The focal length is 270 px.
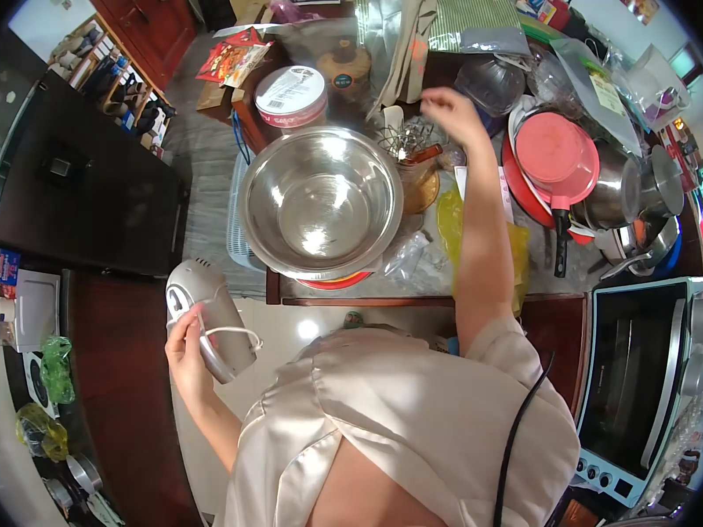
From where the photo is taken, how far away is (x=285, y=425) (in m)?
0.223

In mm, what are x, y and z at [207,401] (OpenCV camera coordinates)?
(-196, 188, 297)

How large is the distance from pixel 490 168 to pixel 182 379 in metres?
0.501

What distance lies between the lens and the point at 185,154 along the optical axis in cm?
146.3

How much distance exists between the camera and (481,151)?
0.318 m

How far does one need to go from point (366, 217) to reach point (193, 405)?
0.400m

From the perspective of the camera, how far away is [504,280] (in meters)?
0.323

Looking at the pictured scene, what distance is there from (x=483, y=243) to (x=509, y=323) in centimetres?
11.3

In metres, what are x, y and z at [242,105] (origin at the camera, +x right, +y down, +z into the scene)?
(-0.155, -0.229, 0.318)

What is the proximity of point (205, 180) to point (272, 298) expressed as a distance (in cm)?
128.2

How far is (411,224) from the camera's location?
1.977ft

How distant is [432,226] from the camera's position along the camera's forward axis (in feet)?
2.067

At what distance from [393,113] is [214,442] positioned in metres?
0.634

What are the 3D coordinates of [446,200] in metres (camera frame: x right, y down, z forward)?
(0.230, -0.152, 0.613)

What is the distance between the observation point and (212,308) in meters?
0.353

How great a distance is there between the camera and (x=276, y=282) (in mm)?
603

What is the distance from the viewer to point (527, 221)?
2.103 ft
